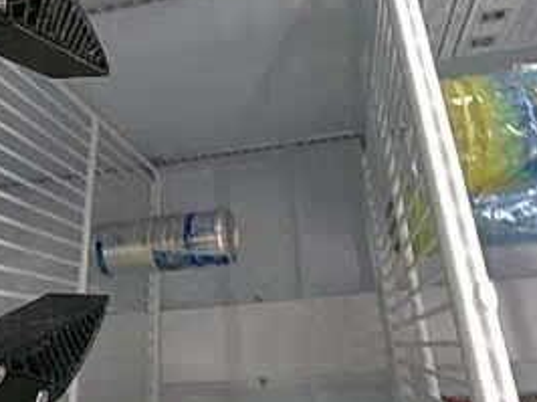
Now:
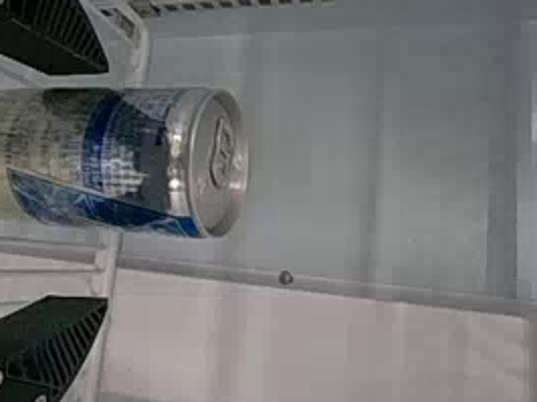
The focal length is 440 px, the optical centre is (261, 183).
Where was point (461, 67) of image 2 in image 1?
[329, 176]
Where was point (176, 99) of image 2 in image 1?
[214, 215]
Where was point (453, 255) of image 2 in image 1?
[341, 271]
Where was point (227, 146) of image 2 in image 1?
[231, 230]
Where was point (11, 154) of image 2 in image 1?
[153, 242]
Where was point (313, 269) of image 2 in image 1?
[272, 292]
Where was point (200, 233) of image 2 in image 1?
[228, 261]
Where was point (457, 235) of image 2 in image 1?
[341, 260]
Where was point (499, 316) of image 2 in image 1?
[364, 294]
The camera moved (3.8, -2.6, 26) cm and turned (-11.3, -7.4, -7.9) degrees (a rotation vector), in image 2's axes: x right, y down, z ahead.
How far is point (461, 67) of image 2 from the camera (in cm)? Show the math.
Match in image 1: (329, 176)
Lens distortion: small
Corrected for the turn = (329, 176) rotated by (11.3, 7.4, 7.9) degrees = (397, 101)
Shift in x = 397 - 461 = -64 px
Pixels from centre = 397 - 261 = 136 px
Depth = (focal length × move right - pixels from centre × move ahead) / shift = (440 × 3.8 - 136 × 26) / (-64) = (1672 - 3536) / (-64) = -1864 / (-64) = 29.1 cm
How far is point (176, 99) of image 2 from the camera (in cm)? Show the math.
Match in image 1: (214, 215)
Lens distortion: small
Corrected for the turn = (214, 215) rotated by (11.3, 7.4, 7.9) degrees = (273, 125)
Shift in x = 273 - 176 = 97 px
Pixels from centre = 273 - 261 = 12 px
Depth = (focal length × move right - pixels from centre × move ahead) / shift = (440 × 3.8 - 12 × 26) / 97 = (1672 - 312) / 97 = 1360 / 97 = 14.0 cm
